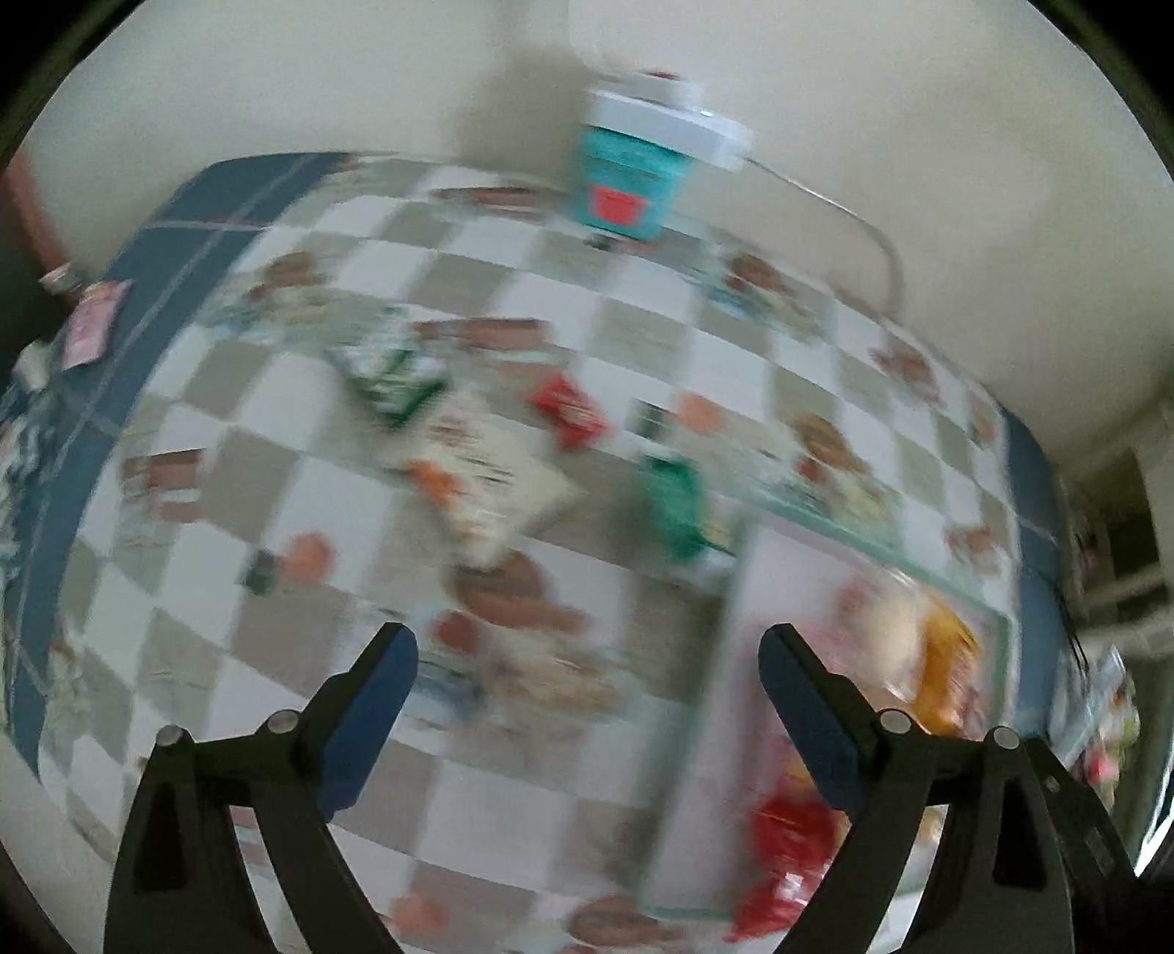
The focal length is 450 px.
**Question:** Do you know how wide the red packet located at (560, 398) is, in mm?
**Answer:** 25 mm

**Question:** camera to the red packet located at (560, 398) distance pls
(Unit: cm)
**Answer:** 24.9 cm

